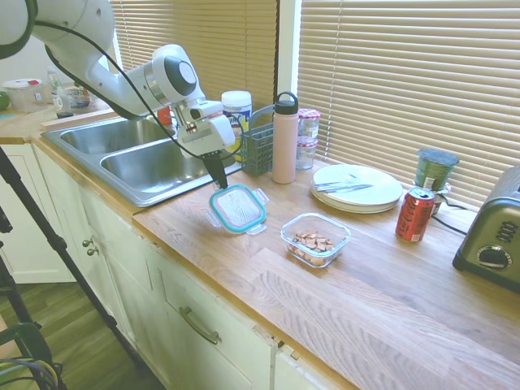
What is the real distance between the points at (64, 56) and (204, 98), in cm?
32.4
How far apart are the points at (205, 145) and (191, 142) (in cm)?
6.0
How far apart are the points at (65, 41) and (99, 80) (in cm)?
15.5
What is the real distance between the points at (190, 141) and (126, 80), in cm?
21.5
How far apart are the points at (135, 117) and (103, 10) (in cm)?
27.3
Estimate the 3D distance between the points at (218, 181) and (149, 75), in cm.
29.7
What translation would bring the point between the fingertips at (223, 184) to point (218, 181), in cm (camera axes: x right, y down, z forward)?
-1.1, -0.8, -1.1
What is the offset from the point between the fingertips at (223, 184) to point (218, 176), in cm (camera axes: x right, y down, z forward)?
-1.2, -2.0, -1.9
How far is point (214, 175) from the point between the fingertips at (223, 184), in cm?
3.3
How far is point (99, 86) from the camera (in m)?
0.584
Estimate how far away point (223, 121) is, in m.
0.717
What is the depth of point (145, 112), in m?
0.684
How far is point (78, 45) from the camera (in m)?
0.440
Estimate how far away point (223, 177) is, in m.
0.815
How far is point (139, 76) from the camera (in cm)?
63.6
